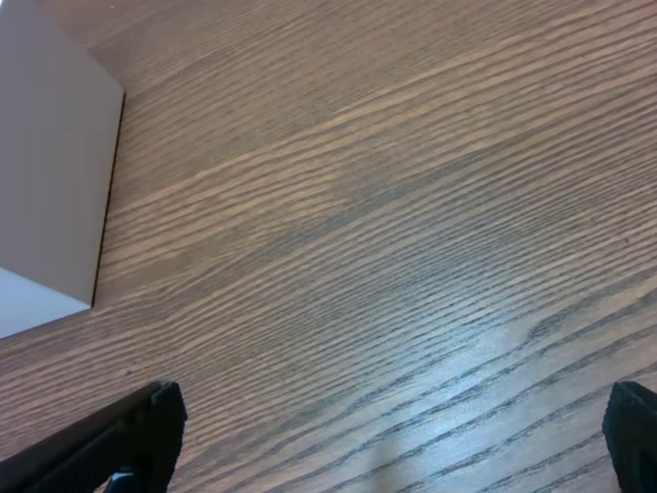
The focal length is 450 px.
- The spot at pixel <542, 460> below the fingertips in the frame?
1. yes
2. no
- 1
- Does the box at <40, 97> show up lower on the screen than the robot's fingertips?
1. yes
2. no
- 2
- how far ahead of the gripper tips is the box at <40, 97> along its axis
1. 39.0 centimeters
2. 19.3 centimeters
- 2
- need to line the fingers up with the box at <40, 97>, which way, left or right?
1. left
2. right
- 1
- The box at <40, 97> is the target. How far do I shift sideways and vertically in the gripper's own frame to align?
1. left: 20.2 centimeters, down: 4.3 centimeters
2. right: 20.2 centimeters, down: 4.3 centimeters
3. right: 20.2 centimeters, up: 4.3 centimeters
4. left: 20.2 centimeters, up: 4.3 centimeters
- 4
